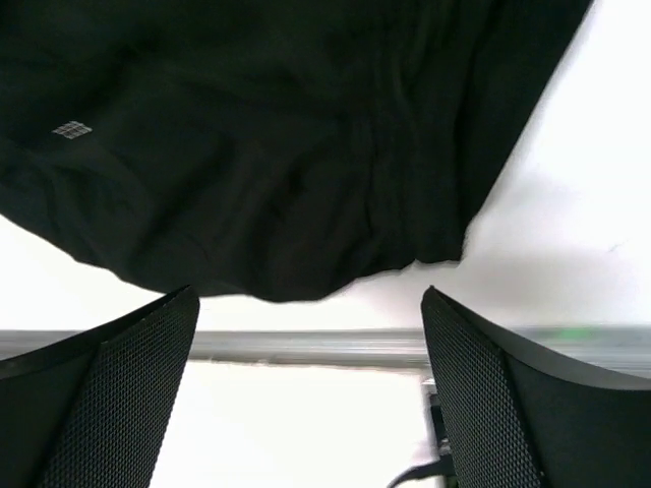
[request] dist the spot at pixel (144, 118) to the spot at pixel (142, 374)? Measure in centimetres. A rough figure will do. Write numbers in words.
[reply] Fifteen centimetres.
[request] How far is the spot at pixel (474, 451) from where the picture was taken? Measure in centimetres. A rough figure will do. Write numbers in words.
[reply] Ten centimetres.
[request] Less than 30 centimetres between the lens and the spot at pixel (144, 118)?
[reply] Yes.
